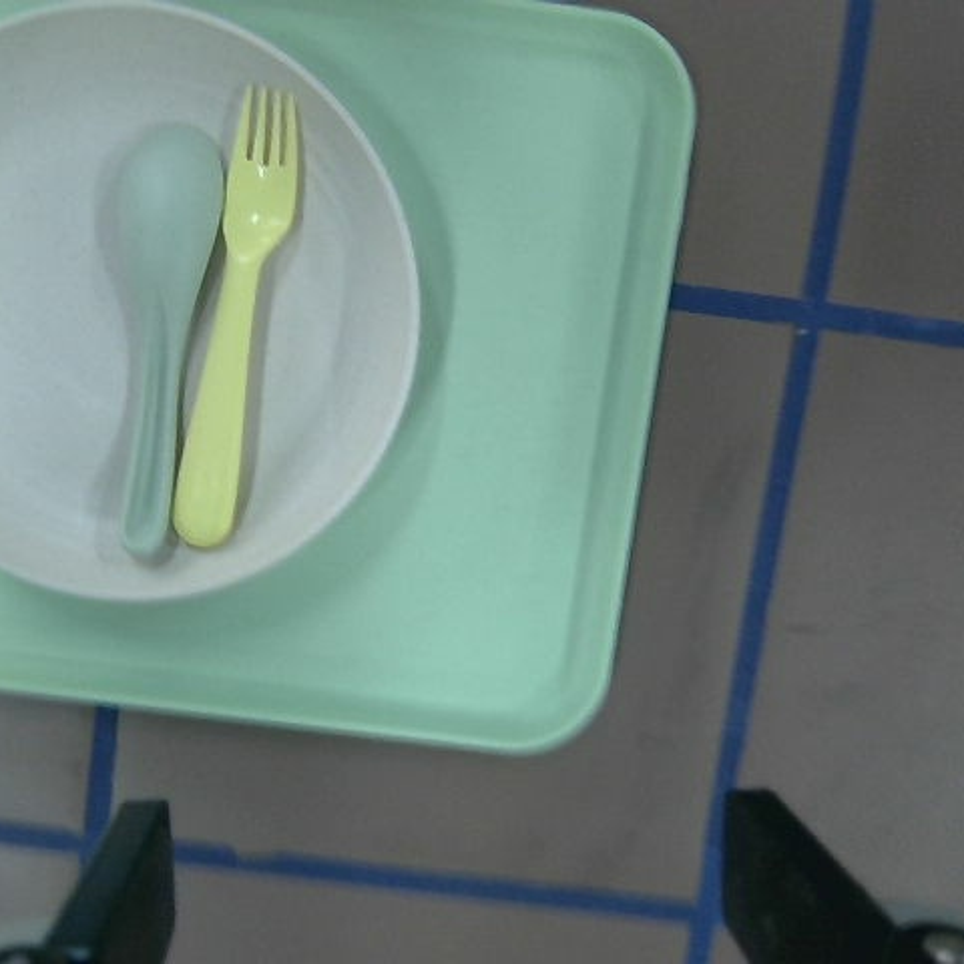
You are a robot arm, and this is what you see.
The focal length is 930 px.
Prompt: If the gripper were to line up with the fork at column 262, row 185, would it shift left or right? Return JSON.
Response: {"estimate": "left"}

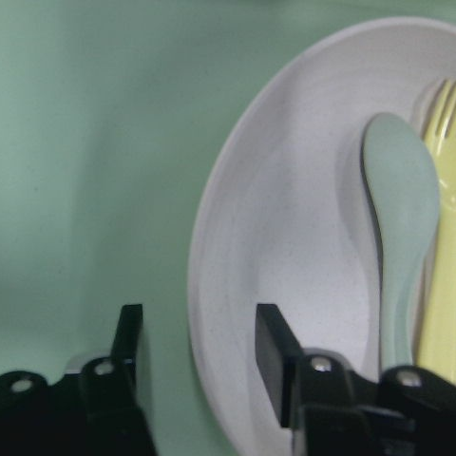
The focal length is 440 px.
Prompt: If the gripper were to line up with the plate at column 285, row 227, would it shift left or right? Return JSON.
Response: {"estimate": "right"}

